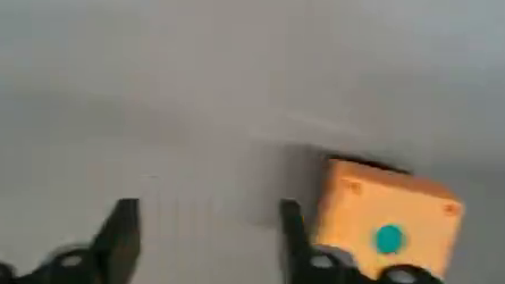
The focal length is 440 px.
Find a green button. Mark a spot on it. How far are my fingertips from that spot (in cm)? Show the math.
Where the fingertips would meet: pixel (210, 219), depth ~ 15.6 cm
Green button: pixel (388, 237), depth ~ 30.7 cm
Ahead = object depth - fingertip depth = 30.7 - 15.6 = 15.1 cm
Right of the fingertips ~ 11.7 cm
Down from the fingertips ~ 6.2 cm
Total distance = sqrt(ahead**2 + right**2 + down**2) = sqrt(15.1**2 + 11.7**2 + 6.2**2) = 20.1 cm
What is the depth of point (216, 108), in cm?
36.6
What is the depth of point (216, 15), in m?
0.355
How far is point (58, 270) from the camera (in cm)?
10.2
